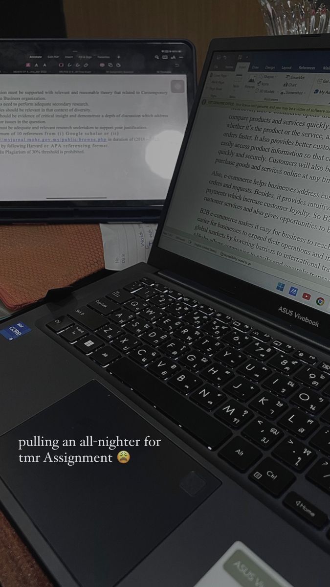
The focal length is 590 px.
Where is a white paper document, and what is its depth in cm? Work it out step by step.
Pixel: (126, 244)
Edges: (104, 255), (155, 230)
Size in the image = sqrt((155 - 104)**2 + (255 - 230)**2) = 57 px
Actual size ~ 5.6 cm
Depth = focal length * actual size / size in the image = 590 * 5.6 / 57 = 58.0 cm
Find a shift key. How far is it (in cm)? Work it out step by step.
Pixel: (88, 318)
Edges: (71, 311), (105, 325)
Size in the image = sqrt((105 - 71)**2 + (325 - 311)**2) = 37 px
Actual size ~ 2.8 cm
Depth = focal length * actual size / size in the image = 590 * 2.8 / 37 = 44.6 cm
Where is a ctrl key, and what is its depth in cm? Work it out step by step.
Pixel: (272, 476)
Edges: (253, 469), (291, 484)
Size in the image = sqrt((291 - 253)**2 + (484 - 469)**2) = 41 px
Actual size ~ 2.2 cm
Depth = focal length * actual size / size in the image = 590 * 2.2 / 41 = 31.7 cm
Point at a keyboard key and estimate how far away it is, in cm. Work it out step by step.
Pixel: (171, 403)
Edges: (113, 363), (224, 440)
Size in the image = sqrt((224 - 113)**2 + (440 - 363)**2) = 135 px
Actual size ~ 8.7 cm
Depth = focal length * actual size / size in the image = 590 * 8.7 / 135 = 38.0 cm
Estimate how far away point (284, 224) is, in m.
0.44
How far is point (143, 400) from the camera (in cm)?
38.9
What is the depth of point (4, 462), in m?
0.35
